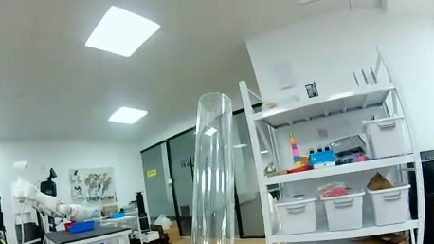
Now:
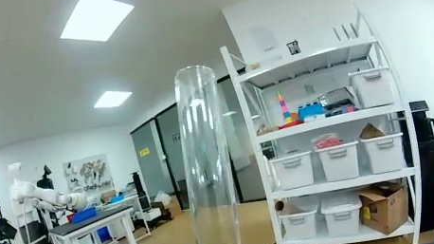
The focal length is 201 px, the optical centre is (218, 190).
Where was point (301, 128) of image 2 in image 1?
[310, 174]
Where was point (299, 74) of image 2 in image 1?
[314, 117]
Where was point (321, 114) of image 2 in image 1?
[331, 161]
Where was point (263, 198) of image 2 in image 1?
[263, 236]
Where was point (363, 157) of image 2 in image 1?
[368, 208]
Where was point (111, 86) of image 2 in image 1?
[127, 103]
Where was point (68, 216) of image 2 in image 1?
[66, 224]
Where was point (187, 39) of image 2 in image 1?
[208, 67]
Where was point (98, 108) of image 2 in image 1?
[112, 122]
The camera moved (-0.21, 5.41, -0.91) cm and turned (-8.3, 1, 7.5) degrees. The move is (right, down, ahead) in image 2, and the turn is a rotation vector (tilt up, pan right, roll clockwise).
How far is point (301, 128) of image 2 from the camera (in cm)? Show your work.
Match in image 1: (310, 174)
Lens distortion: too large to triangulate
Depth ≈ 116.6 cm
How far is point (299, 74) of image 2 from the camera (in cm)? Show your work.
Match in image 1: (314, 117)
Lens distortion: too large to triangulate
Depth ≈ 139.3 cm
